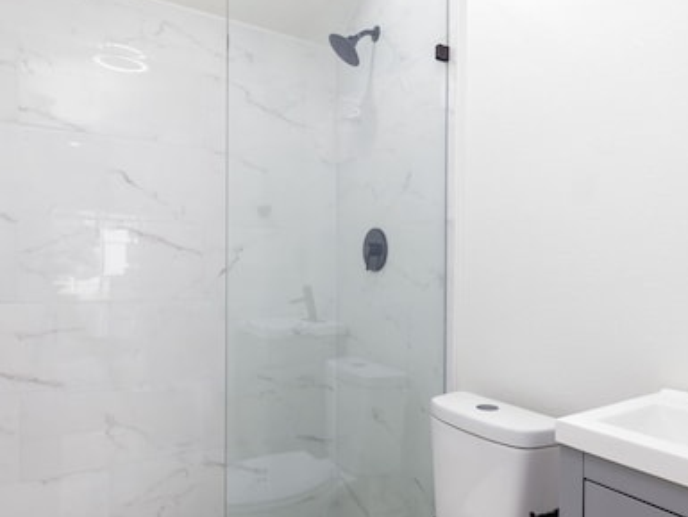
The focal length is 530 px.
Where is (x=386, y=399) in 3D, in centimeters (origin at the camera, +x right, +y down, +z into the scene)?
(14, 47, 173)

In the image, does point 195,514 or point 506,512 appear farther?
point 195,514

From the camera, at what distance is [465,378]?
166 centimetres

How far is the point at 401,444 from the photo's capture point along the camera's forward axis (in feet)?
5.72

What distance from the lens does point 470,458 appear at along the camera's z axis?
49.9 inches

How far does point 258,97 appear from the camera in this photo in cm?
156

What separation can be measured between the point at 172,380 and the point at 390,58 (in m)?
1.46

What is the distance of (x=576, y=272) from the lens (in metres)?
1.28

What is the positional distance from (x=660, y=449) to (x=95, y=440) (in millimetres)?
1917

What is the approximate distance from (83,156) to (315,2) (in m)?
1.03

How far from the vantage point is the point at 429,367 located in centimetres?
174

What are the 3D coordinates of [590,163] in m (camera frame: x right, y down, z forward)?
(0.59, -0.23, 1.25)

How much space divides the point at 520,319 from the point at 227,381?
86 cm

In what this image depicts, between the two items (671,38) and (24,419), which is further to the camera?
(24,419)

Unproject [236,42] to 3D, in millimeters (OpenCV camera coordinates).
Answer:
(-300, -611, 1534)

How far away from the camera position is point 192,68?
7.18 ft

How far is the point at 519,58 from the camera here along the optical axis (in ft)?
4.79

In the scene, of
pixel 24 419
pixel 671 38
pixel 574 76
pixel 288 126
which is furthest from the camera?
pixel 24 419

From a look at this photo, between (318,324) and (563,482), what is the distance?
891 millimetres

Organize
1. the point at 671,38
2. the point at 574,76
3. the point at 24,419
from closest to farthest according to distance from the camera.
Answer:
1. the point at 671,38
2. the point at 574,76
3. the point at 24,419

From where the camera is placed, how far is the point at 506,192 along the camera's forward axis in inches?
58.8

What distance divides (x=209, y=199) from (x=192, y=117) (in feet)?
1.10

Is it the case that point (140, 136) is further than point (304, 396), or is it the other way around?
point (140, 136)
